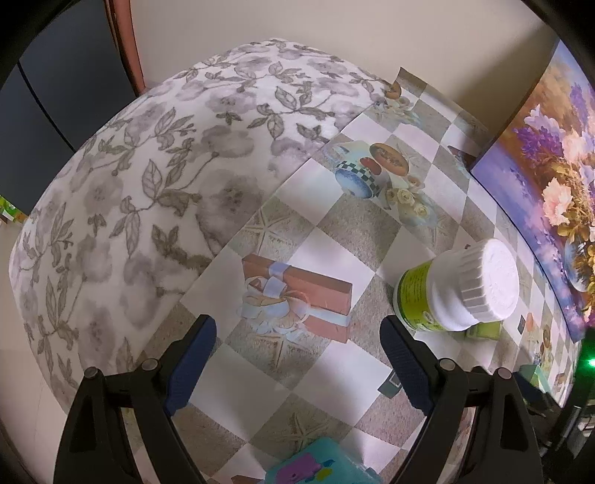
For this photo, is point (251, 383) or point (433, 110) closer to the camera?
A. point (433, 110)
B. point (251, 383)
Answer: B
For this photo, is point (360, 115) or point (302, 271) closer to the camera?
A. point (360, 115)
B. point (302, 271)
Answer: B
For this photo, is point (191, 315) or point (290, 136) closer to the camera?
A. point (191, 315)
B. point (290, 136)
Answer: A
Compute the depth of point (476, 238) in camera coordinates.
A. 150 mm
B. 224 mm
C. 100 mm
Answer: B
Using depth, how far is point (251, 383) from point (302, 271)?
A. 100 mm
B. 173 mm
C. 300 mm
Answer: A
